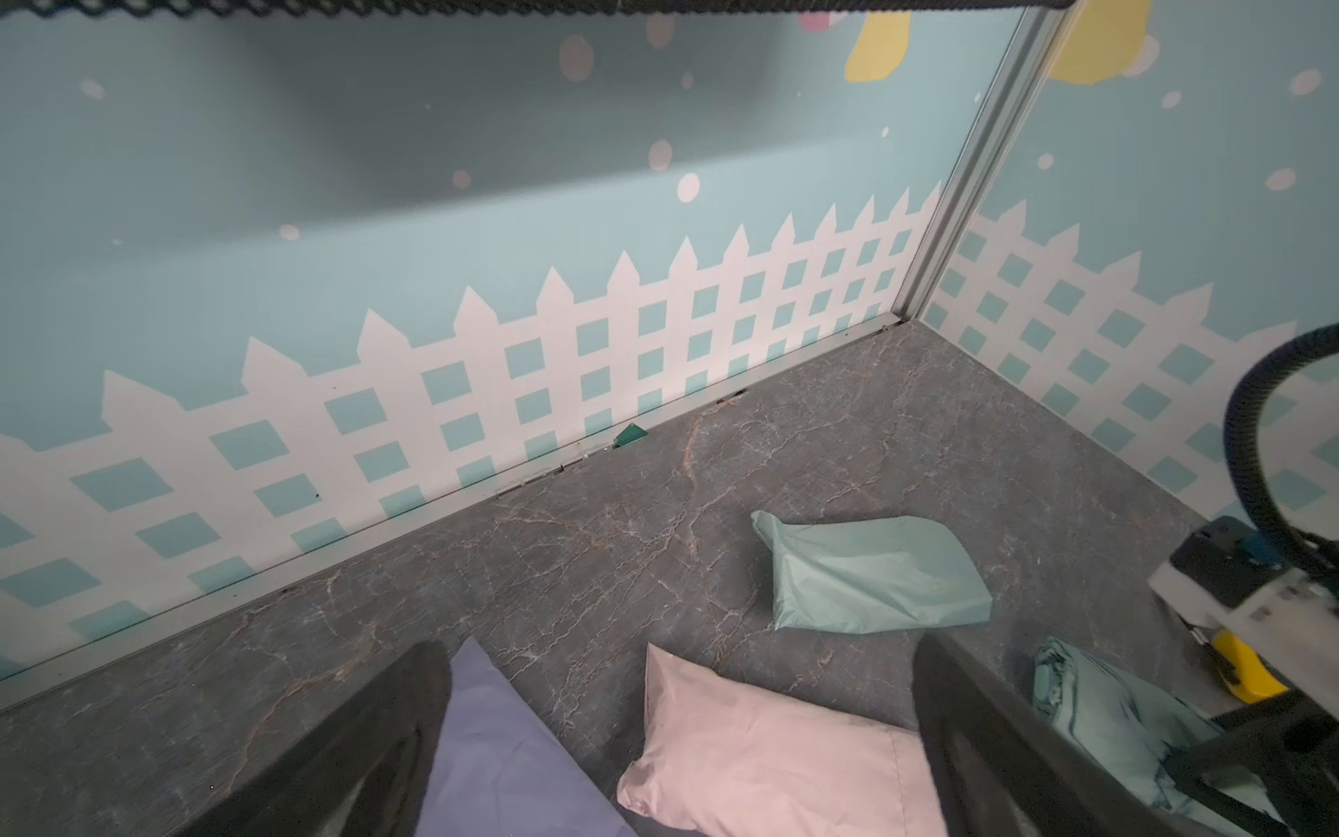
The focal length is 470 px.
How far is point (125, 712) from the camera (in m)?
0.273
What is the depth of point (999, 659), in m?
0.341
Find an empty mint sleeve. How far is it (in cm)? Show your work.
Pixel: (871, 572)
Opposite edges: (869, 633), (873, 519)
Size in the image = √((873 - 869)² + (633 - 519)²) = 114 px
Physical size ≈ 8.4 cm
Distance = focal length × physical size / size in the image = 470 × 8.4 / 114 = 34.6 cm
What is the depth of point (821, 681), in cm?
32.1
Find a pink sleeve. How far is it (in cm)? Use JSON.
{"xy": [762, 755], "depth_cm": 25.6}
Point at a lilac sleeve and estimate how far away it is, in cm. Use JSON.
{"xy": [492, 747], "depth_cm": 25.3}
